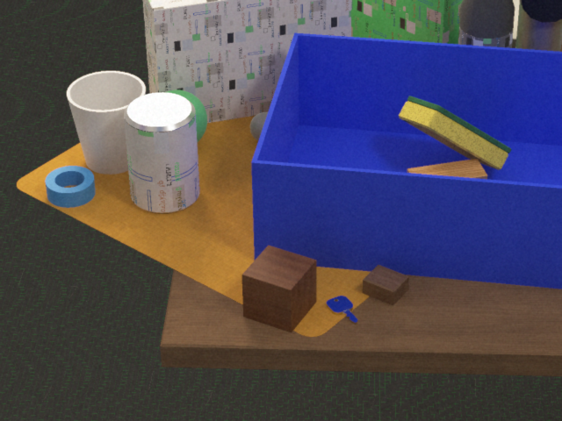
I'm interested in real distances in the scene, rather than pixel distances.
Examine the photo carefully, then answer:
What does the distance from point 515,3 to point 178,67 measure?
494 millimetres

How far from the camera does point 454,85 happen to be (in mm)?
1720

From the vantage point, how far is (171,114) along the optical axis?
160.5 centimetres

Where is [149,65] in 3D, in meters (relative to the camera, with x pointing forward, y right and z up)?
(1.786, -0.150, 0.166)

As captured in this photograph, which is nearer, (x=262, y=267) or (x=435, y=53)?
(x=262, y=267)

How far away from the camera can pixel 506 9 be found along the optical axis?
1703 mm

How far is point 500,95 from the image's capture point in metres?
1.717

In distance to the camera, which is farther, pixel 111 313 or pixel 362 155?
pixel 111 313

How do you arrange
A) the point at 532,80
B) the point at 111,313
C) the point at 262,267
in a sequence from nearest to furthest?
the point at 262,267 < the point at 532,80 < the point at 111,313

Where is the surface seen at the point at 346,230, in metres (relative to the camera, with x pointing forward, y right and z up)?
(1.541, 0.065, -0.020)

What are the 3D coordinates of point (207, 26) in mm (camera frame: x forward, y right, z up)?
(1723, -81, 203)

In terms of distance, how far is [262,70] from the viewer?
1775 mm

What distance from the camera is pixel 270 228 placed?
1555 millimetres

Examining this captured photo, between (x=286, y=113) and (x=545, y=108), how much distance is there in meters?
0.287

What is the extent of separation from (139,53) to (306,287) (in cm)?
225.5

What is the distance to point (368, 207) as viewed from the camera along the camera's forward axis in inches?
59.85

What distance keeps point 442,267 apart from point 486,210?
0.270ft

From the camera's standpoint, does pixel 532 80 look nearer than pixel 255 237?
No

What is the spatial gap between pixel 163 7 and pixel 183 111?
0.496ft

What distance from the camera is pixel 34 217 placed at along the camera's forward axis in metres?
3.143

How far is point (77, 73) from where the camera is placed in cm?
360.5

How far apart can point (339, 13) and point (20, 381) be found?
122.7cm

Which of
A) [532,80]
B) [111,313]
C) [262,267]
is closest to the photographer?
[262,267]
